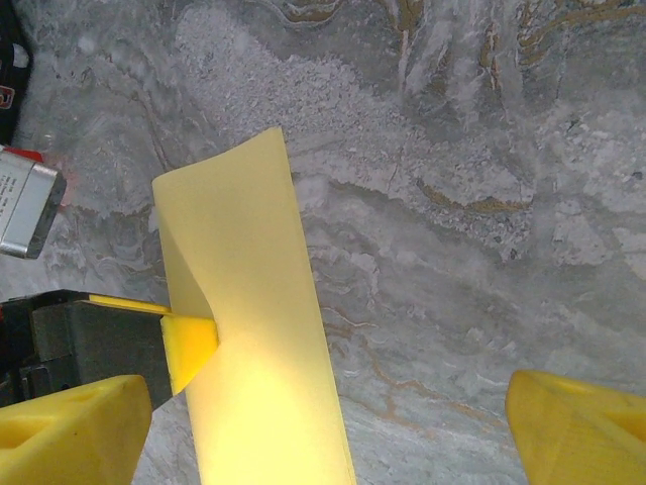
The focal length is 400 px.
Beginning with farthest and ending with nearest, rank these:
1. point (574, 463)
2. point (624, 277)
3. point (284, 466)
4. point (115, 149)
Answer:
point (115, 149) > point (284, 466) > point (624, 277) > point (574, 463)

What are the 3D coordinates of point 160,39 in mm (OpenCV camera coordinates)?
(-106, -131, 253)

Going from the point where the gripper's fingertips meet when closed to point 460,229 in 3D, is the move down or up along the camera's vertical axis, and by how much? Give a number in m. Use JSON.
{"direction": "up", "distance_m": 0.040}

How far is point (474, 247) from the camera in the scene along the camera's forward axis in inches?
5.35

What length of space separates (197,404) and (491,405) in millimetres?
174

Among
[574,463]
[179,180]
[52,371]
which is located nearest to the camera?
[574,463]

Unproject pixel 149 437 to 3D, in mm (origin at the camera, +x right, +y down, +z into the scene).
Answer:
(-126, 140, 281)

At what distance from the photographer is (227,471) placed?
0.733ft

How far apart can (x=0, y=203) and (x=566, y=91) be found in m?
0.216

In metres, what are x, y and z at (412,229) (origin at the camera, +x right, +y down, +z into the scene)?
(0.033, -0.005, 0.150)

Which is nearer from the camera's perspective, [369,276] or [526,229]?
[526,229]

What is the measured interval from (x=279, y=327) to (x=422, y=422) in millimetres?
78

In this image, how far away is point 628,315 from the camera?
110mm

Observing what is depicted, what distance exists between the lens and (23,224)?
168mm

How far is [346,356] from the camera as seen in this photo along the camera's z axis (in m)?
0.171

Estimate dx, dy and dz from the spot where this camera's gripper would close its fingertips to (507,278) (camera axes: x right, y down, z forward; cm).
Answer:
(5.9, -2.4, 3.6)

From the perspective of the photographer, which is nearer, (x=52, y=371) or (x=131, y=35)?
(x=52, y=371)

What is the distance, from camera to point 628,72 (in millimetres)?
108

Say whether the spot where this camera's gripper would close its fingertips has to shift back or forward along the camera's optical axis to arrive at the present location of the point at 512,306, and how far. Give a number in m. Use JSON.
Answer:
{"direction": "forward", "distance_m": 0.036}

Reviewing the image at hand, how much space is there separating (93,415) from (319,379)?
4.61 inches

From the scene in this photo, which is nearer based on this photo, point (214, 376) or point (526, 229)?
point (526, 229)

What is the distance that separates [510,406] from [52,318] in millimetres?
163

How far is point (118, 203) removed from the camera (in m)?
0.297

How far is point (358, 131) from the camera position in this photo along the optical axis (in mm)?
163

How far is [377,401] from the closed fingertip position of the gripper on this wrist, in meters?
0.078

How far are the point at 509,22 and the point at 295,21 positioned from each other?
0.320 ft

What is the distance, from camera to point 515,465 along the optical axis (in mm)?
130
